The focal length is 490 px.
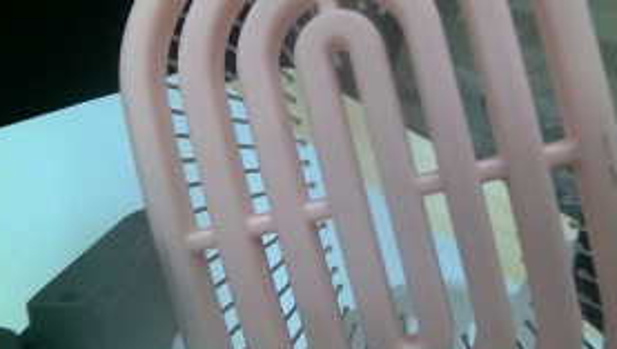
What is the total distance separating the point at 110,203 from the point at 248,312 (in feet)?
0.814

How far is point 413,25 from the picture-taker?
6.8cm

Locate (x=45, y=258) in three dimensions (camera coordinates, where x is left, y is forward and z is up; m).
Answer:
(0.138, 0.262, -0.045)

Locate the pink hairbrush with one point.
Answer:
(382, 207)

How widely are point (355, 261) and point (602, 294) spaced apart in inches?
1.47

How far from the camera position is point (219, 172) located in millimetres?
73

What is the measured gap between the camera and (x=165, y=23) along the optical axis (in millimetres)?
76

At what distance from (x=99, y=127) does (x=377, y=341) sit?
34.3 cm

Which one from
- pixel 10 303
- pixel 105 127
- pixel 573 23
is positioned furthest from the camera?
pixel 105 127

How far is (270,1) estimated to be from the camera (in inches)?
2.81

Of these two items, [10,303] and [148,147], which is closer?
[148,147]

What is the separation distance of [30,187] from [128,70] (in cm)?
27.7

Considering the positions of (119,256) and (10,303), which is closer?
(119,256)

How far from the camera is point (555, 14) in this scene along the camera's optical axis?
0.066m

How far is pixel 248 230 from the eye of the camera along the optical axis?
0.242ft

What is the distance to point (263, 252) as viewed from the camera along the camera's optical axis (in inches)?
2.98

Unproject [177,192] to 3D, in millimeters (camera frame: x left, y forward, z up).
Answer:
(20, 76, -3)

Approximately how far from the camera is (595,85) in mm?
65
